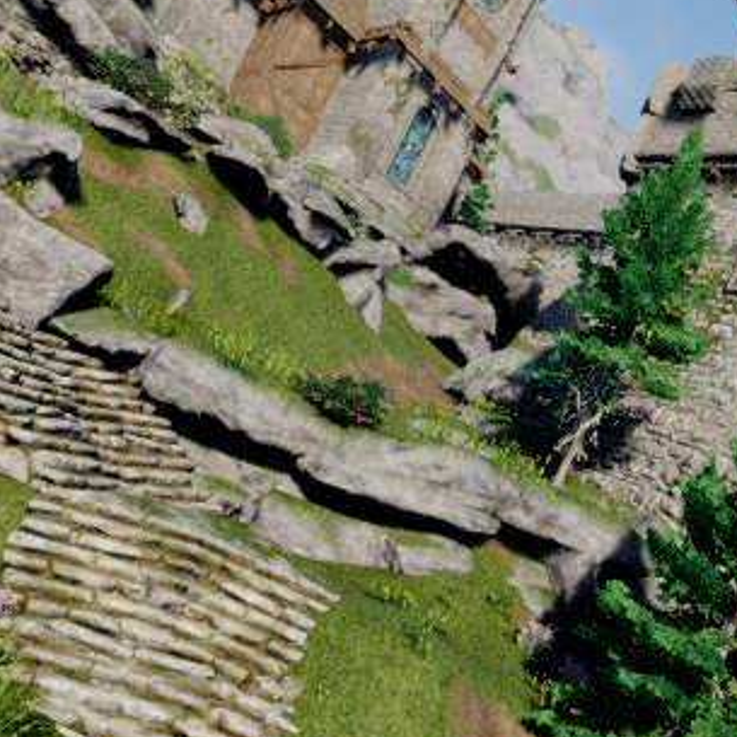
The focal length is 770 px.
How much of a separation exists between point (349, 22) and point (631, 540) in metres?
30.0

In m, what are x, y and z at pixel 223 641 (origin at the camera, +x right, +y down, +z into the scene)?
(-1.81, 3.53, 10.01)

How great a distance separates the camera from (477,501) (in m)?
14.8

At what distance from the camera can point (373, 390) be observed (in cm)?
1566

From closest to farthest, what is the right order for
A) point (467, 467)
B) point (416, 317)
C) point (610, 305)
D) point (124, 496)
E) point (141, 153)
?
point (124, 496) < point (467, 467) < point (610, 305) < point (141, 153) < point (416, 317)

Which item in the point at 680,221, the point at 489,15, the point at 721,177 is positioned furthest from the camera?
the point at 489,15

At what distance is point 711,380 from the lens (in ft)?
68.4

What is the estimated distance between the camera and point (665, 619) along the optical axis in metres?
10.3

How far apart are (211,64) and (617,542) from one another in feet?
100

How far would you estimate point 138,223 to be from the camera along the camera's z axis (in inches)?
784

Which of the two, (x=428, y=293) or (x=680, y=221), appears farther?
(x=428, y=293)

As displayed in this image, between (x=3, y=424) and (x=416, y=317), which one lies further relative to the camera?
(x=416, y=317)

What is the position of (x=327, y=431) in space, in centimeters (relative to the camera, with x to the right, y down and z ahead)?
(-70, 126, 1507)

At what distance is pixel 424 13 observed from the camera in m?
36.5

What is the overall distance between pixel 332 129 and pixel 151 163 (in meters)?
16.2

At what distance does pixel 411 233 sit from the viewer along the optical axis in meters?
35.0

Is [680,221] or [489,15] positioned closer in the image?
[680,221]

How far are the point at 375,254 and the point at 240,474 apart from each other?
1360 centimetres

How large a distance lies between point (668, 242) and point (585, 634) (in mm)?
11360

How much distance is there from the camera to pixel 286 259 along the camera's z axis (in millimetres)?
24790

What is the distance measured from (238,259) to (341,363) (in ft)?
12.8

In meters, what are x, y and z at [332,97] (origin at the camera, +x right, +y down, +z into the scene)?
(-1.29, -12.07, 37.85)

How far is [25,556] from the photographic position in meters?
10.1
